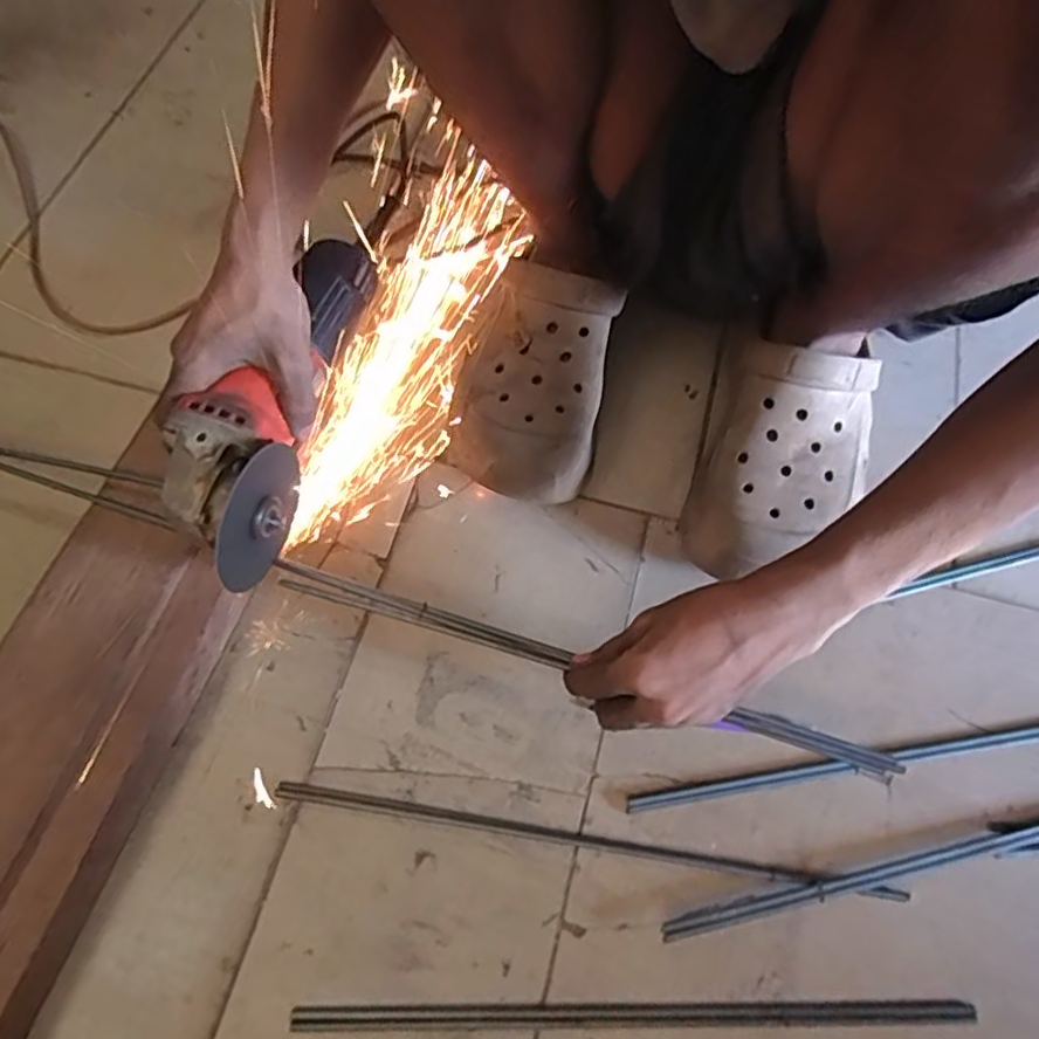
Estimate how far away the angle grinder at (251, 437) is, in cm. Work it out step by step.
Edges: (340, 238), (222, 586)
Physical size: about 24.5 cm
Size in pixels = sqrt((340 - 222)^2 + (586 - 238)^2) = 367 px
Focal length: about 710 px
Distance = focal length * physical size / size in pixels = 710 * 24.5 / 367 = 47.4 cm
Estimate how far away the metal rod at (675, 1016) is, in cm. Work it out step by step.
Edges: (289, 1016), (977, 1012)
Physical size: about 39.9 cm
Size in pixels = sqrt((977 - 289)^2 + (1016 - 1012)^2) = 688 px
Distance = focal length * physical size / size in pixels = 710 * 39.9 / 688 = 41.2 cm
